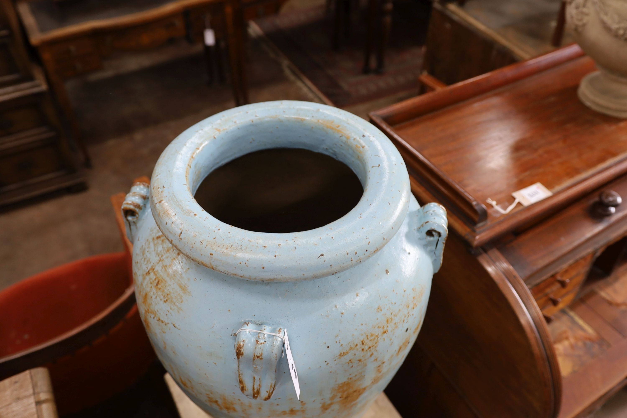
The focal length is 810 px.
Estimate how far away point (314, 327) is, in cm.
93.7
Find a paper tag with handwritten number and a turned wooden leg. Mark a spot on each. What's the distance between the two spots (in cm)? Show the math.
Paper tag with handwritten number: at (292, 366), depth ≈ 92.1 cm
Turned wooden leg: at (64, 103), depth ≈ 231.0 cm
Difference across the image ≈ 83.9 cm
Depth difference = 231.0 - 92.1 = 138.9 cm
Total distance = √(difference across the image² + depth difference²) = √(83.9² + 138.9²) = 162.3 cm
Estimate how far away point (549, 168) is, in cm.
135.5
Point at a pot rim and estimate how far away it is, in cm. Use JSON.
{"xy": [289, 245], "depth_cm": 89.8}
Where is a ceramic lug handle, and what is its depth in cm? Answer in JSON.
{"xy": [258, 360], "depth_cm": 88.8}
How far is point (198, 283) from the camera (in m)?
0.954
